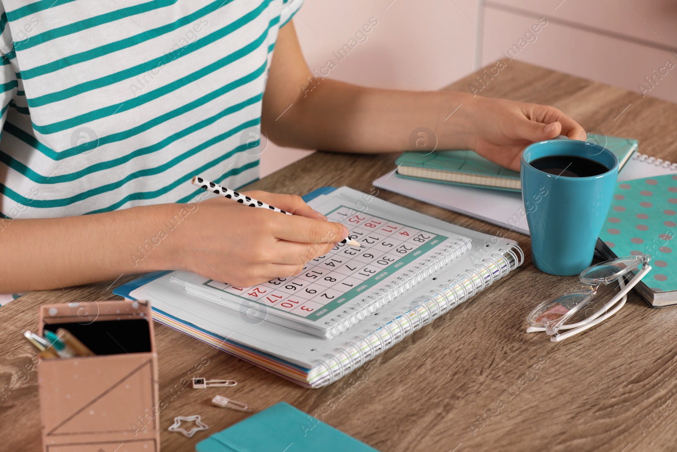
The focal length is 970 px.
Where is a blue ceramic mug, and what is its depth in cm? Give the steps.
Pixel: (565, 206)
Opposite edges: (560, 275), (572, 140)
Apparent size = √((572 - 560)² + (275 - 140)²) = 136 px
Real size ≈ 12.1 cm
Depth = focal length × real size / apparent size = 970 × 12.1 / 136 = 86.3 cm
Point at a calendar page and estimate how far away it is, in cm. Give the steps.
Pixel: (342, 267)
Opposite edges: (213, 288), (442, 235)
Apparent size = √((442 - 213)² + (288 - 235)²) = 235 px
Real size ≈ 21.2 cm
Depth = focal length × real size / apparent size = 970 × 21.2 / 235 = 87.5 cm
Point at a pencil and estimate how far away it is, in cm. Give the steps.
Pixel: (249, 201)
Opposite edges: (194, 179), (361, 246)
Apparent size = √((361 - 194)² + (246 - 179)²) = 180 px
Real size ≈ 15.9 cm
Depth = focal length × real size / apparent size = 970 × 15.9 / 180 = 85.7 cm
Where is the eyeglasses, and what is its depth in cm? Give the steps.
Pixel: (582, 298)
Opposite edges: (527, 331), (650, 257)
Apparent size = √((650 - 527)² + (331 - 257)²) = 144 px
Real size ≈ 12.5 cm
Depth = focal length × real size / apparent size = 970 × 12.5 / 144 = 84.2 cm
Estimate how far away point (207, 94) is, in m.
1.12
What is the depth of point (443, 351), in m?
0.81
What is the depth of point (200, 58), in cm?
108.5
